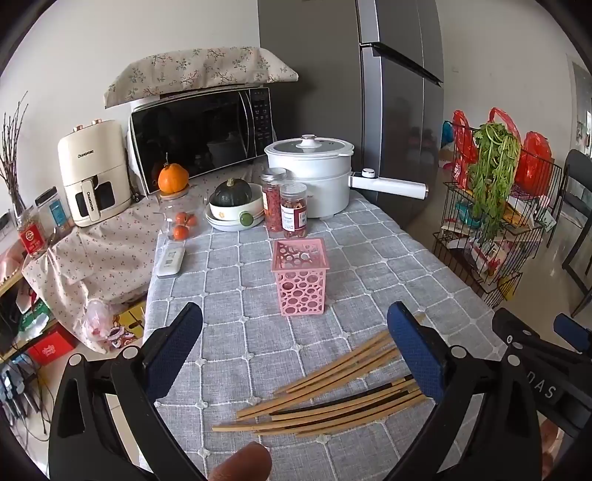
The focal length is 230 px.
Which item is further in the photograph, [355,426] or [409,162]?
[409,162]

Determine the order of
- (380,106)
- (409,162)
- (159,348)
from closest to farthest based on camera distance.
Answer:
1. (159,348)
2. (380,106)
3. (409,162)

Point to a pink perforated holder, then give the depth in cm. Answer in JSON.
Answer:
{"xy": [300, 281], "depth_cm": 30.0}

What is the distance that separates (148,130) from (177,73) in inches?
6.55

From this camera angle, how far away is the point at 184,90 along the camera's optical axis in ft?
1.478

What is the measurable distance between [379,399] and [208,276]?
362 millimetres

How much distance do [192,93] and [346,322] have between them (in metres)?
0.649

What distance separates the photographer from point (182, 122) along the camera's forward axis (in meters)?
0.498

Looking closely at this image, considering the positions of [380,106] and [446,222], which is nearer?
[380,106]

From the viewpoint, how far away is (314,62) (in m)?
0.617

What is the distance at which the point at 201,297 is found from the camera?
1.234 feet

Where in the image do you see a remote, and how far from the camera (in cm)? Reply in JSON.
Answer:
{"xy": [170, 261], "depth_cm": 43.6}

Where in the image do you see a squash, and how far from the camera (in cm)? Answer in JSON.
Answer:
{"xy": [231, 194], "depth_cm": 52.6}

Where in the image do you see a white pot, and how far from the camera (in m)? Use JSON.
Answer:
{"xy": [310, 173], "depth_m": 0.491}

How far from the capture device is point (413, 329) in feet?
0.265

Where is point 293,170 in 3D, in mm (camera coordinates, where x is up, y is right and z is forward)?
(159, -5, 491)

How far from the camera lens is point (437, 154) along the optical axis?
1057 millimetres

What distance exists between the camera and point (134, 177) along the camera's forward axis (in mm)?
550

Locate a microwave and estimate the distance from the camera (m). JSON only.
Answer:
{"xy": [199, 136], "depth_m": 0.554}

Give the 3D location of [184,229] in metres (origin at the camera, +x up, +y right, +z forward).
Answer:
(0.030, -0.281, 0.530)

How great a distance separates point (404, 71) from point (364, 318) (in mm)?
791

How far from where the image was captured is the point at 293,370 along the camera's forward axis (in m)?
0.264
